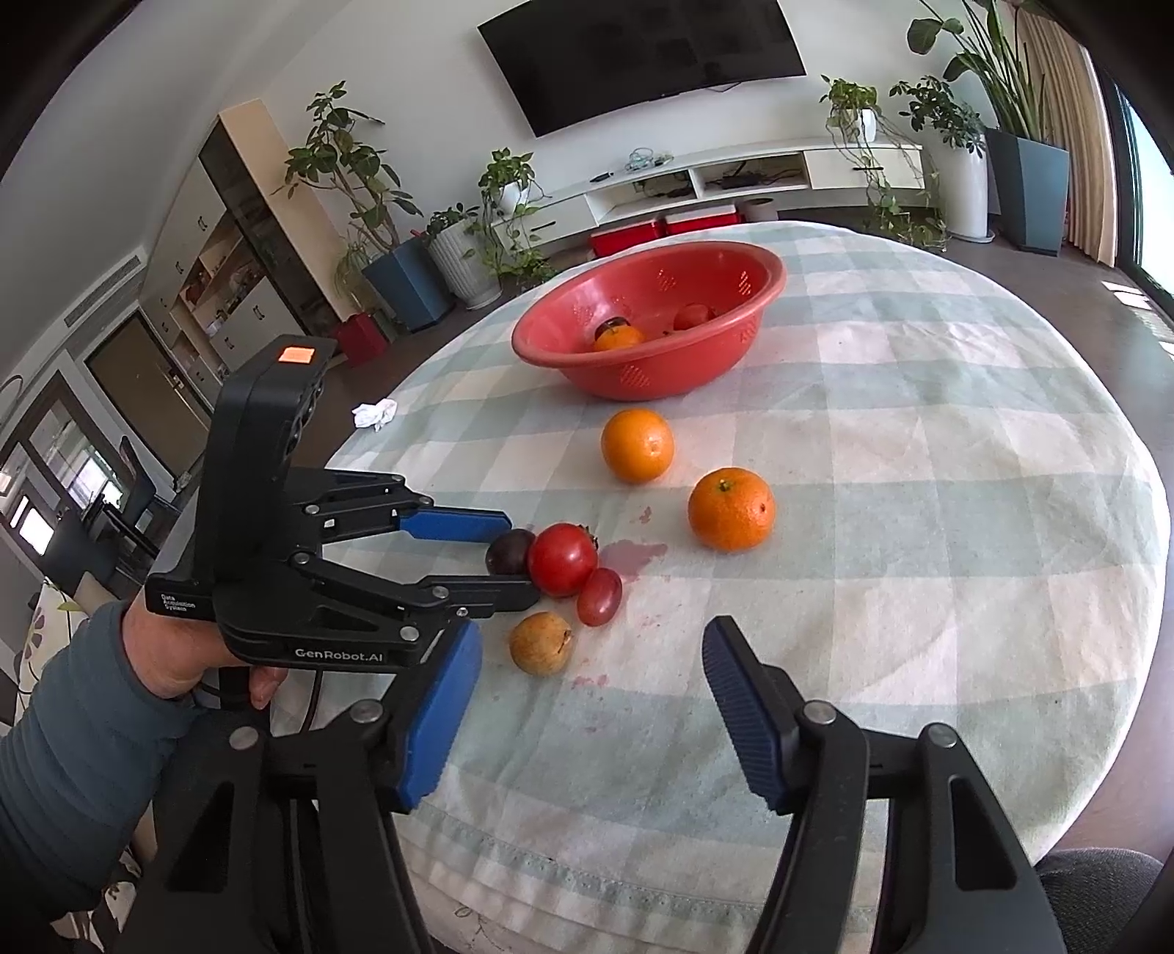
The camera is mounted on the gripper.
Looking at the image, the red colander bowl at (735,279) is positioned relative to the dark purple fruit at (507,555) in this vertical direction: up.
In the photo, the orange at (731,501) appears, relative to the dark purple fruit at (507,555), more to the right.
Vertical direction in the photo, the red colander bowl at (735,279) to the small dark red fruit at (601,594): down.
Vertical direction of the red colander bowl at (735,279) from the orange at (731,501) in the frame: up
Since the red colander bowl at (735,279) won't move, the dark purple fruit at (507,555) must go to the right in the image to meet it.
toward the red colander bowl at (735,279), the camera-relative depth direction for the red tomato at (560,561): farther
In camera directions, the red tomato at (560,561) must be moved to the orange at (731,501) by 7.0 cm to the right, 2.6 cm up and 2.1 cm back.
